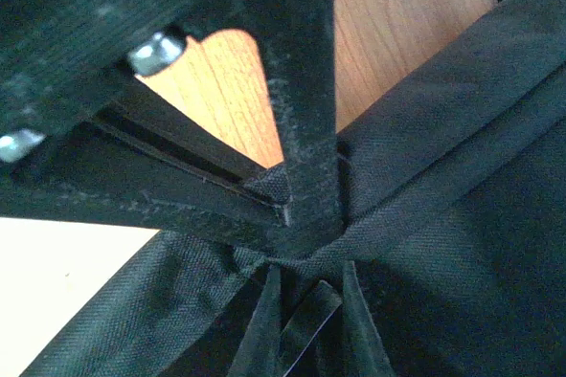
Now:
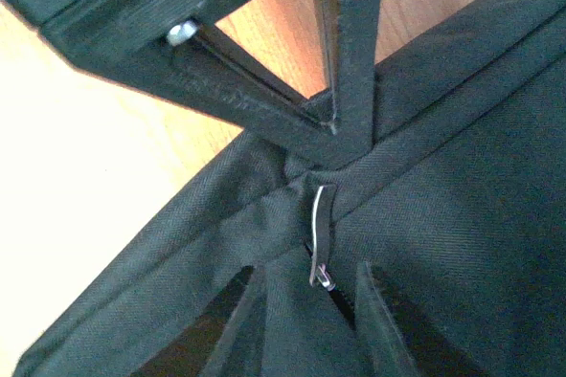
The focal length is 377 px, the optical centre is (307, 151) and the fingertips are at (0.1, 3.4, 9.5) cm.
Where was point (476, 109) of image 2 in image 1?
[474, 175]
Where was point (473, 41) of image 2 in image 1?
[470, 96]
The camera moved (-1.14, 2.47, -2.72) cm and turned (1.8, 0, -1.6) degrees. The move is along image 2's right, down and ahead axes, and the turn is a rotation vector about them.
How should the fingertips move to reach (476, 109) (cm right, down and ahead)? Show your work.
Match in image 1: (474, 175)
Lens distortion: small
Corrected for the turn = (474, 175) rotated by (-1.8, 0, 1.6) degrees = (474, 192)
Parallax in y = 192 − 109 = 83 px
Pixels from centre = 192 − 151 = 41 px
Depth = (focal length × move down − pixels from centre × move ahead) / parallax = (377 × 2.47 − 41 × (-2.72)) / 83 = (931.19 − (-111.52)) / 83 = 1042.71 / 83 = 12.6 cm
Right of the camera = (x − centre x) × depth / focal length = (476 − 307) × 12.6 / 377 = 5.6 cm
Down from the camera = (y − centre y) × depth / focal length = (109 − 151) × 12.6 / 377 = -1.4 cm
Offset = (right, down, depth) − fingertips = (5.6, -1.4, 12.6) − (0.1, 3.4, 9.5) = (5.5, -4.8, 3.1) cm
Between the fingers? no
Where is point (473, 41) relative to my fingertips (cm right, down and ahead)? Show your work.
Match in image 1: (470, 96)
Lens distortion: small
Corrected for the turn = (470, 96) rotated by (-1.8, 0, 1.6) degrees = (471, 113)
Parallax in y = 113 − 41 = 72 px
Pixels from centre = 113 − 151 = -38 px
Depth = (focal length × move down − pixels from centre × move ahead) / parallax = (377 × 2.47 − (-38) × (-2.72)) / 72 = (931.19 − 103.36) / 72 = 827.83 / 72 = 11.5 cm
Right of the camera = (x − centre x) × depth / focal length = (473 − 307) × 11.5 / 377 = 5.1 cm
Down from the camera = (y − centre y) × depth / focal length = (41 − 151) × 11.5 / 377 = -3.4 cm
Offset = (right, down, depth) − fingertips = (5.1, -3.4, 11.5) − (0.1, 3.4, 9.5) = (5.0, -6.8, 2.0) cm
Between the fingers? no
